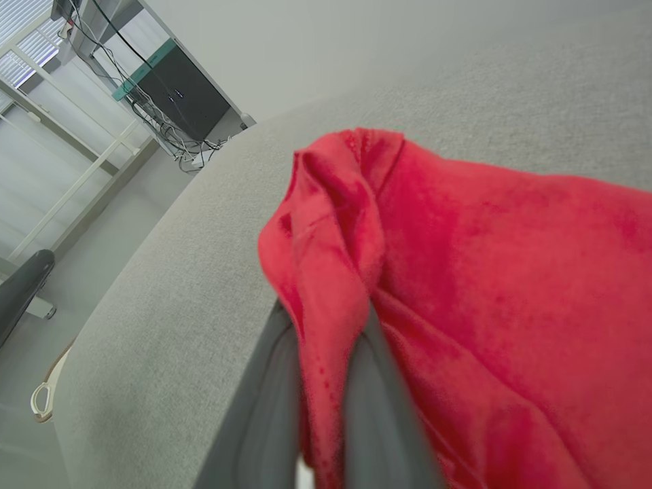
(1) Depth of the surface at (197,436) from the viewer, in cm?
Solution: 18.3 cm
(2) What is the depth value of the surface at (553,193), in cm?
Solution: 14.4 cm
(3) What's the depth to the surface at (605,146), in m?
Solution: 0.157 m
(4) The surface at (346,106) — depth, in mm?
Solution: 352 mm
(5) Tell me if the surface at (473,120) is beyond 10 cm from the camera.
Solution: yes
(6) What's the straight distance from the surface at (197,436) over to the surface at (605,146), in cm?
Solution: 25.9 cm
